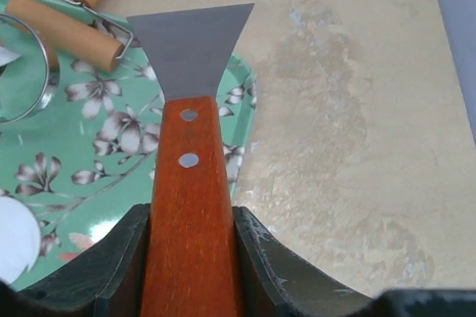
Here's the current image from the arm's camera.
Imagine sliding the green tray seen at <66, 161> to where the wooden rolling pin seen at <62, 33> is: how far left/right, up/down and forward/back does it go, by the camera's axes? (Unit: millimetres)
1 to the left, 112 up, 5 back
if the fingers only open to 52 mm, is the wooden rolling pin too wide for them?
No
